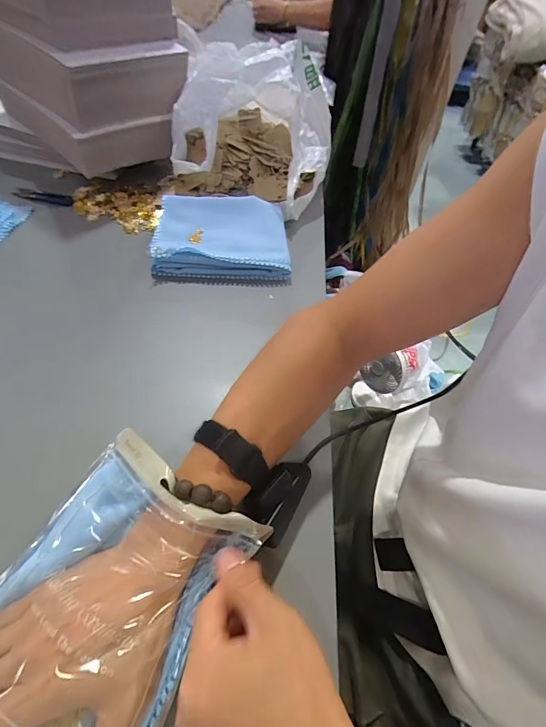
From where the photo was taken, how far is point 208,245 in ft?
1.768

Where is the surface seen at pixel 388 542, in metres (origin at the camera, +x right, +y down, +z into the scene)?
(0.125, 0.195, 0.402)

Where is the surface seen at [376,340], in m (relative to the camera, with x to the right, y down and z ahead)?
(0.085, -0.019, 0.304)

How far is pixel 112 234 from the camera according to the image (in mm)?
551

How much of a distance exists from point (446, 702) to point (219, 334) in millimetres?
488

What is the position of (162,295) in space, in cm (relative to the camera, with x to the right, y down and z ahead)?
(-15.1, -9.3, 50.5)

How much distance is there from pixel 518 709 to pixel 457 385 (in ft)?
0.814

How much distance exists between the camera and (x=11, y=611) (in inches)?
10.04

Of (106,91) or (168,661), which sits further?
(106,91)

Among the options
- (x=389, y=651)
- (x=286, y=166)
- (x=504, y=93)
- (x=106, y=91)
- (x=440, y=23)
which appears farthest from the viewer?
(x=504, y=93)

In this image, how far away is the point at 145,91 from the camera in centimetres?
57.9

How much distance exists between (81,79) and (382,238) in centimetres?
112.4

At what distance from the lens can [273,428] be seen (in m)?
0.290

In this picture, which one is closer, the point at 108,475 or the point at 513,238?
the point at 513,238

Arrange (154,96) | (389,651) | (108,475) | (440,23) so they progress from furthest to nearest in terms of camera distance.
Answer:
(440,23) > (154,96) > (389,651) > (108,475)

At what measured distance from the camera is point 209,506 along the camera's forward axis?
0.261 meters

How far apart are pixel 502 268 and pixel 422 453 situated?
206mm

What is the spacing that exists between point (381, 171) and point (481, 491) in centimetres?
115.2

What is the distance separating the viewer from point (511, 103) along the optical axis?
2.057 m

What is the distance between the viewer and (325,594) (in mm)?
301

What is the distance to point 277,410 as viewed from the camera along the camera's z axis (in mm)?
289

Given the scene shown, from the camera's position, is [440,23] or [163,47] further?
[440,23]

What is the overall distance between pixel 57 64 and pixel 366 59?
88.7 cm
